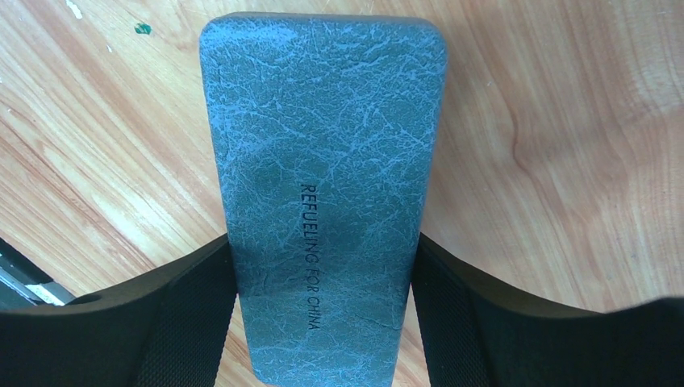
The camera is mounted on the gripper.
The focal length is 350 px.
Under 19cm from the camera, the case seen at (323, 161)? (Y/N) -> Y
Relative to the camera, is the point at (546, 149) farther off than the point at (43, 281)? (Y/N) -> N
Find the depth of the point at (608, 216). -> ~13.6cm
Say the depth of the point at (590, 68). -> ~11.1cm
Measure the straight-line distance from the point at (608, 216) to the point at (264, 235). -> ~13.3cm
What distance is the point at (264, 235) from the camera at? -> ~11.4cm
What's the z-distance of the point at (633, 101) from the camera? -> ~11.4cm
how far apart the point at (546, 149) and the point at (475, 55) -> ~4.4cm
